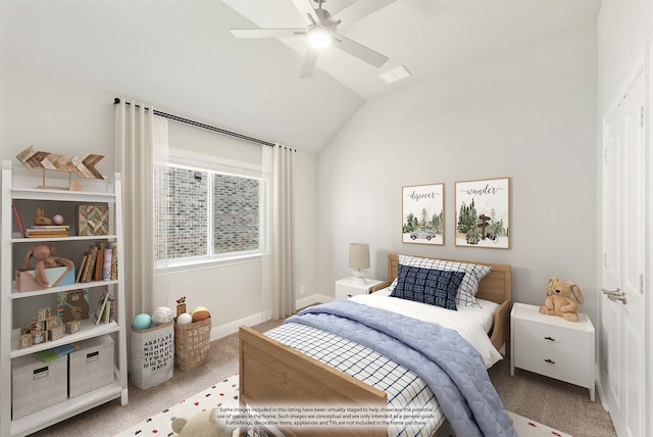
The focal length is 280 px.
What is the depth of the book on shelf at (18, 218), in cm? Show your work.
Edges: (12, 204), (24, 237)
True size ≈ 22.6 cm
Size in pixels = √((24 − 12)² + (237 − 204)²) = 35 px
Distance from the camera = focal length × true size / size in pixels = 280 × 22.6 / 35 = 180.8 cm
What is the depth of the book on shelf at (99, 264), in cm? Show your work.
Edges: (100, 242), (97, 280)
True size ≈ 28.0 cm
Size in pixels = √((100 − 97)² + (280 − 242)²) = 38 px
Distance from the camera = focal length × true size / size in pixels = 280 × 28.0 / 38 = 206.3 cm
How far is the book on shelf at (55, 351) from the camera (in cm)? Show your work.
Edges: (34, 357), (78, 346)
True size ≈ 30.2 cm
Size in pixels = √((78 − 34)² + (357 − 346)²) = 45 px
Distance from the camera = focal length × true size / size in pixels = 280 × 30.2 / 45 = 187.9 cm
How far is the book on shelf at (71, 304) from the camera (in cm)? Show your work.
Edges: (73, 290), (73, 321)
True size ≈ 23.0 cm
Size in pixels = 321 − 290 = 31 px
Distance from the camera = focal length × true size / size in pixels = 280 × 23.0 / 31 = 207.7 cm
